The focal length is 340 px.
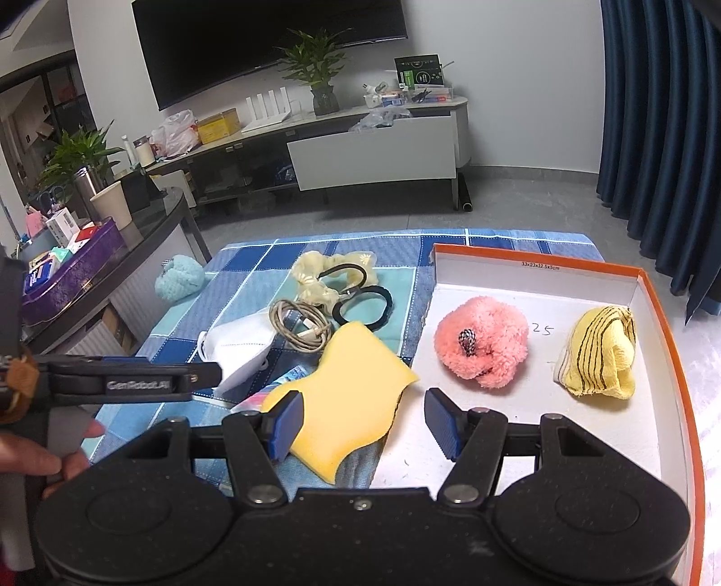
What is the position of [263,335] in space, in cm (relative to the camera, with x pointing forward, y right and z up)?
(28.3, -8.6, -1.7)

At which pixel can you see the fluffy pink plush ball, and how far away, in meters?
(482, 343), 0.233 meters

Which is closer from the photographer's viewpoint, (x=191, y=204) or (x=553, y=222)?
(x=553, y=222)

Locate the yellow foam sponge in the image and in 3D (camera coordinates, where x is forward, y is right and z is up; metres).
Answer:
(346, 397), at (0.217, -0.011, -0.054)

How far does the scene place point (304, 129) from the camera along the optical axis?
45.88 inches

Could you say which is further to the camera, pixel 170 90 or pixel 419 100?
pixel 170 90

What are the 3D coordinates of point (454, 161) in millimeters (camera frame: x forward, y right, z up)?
(1051, 321, 536)

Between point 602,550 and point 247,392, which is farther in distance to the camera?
point 247,392

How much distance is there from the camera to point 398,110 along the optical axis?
1029 millimetres

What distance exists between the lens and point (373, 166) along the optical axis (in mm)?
1119

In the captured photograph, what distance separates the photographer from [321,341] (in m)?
0.302

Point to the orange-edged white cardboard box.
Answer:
[667, 343]

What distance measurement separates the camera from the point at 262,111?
138.3cm

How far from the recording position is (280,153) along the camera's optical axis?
4.307ft

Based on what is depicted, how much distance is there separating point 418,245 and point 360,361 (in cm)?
24.0

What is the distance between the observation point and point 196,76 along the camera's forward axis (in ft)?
4.104

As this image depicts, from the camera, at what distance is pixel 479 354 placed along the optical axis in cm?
23.6

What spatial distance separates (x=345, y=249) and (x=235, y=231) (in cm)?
126.3

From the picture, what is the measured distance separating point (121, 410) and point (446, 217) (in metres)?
1.243

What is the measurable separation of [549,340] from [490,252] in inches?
4.06
